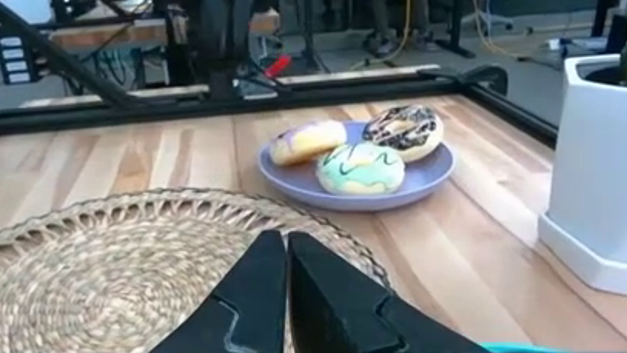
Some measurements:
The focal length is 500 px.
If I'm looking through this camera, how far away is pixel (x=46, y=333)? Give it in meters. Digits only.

0.312

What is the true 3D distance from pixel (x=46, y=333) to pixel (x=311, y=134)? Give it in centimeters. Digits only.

31.3

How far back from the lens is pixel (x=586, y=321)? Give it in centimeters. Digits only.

34.0

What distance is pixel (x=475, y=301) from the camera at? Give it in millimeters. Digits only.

357

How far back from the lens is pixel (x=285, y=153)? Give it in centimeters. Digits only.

52.3

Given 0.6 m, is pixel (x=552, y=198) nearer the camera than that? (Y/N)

Y.

